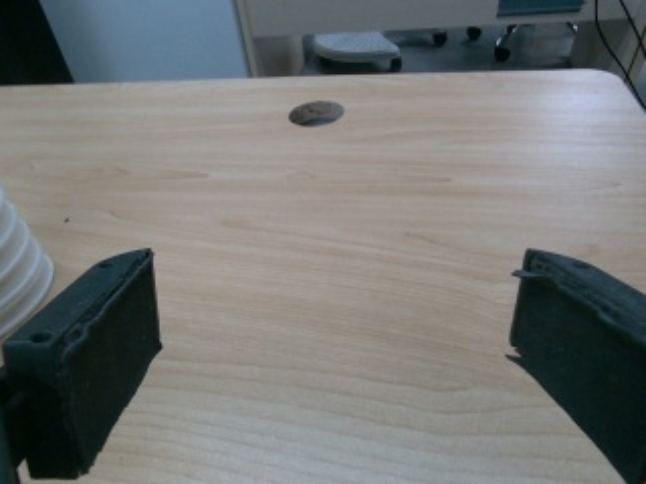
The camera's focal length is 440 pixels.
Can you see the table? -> Yes.
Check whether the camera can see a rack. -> No.
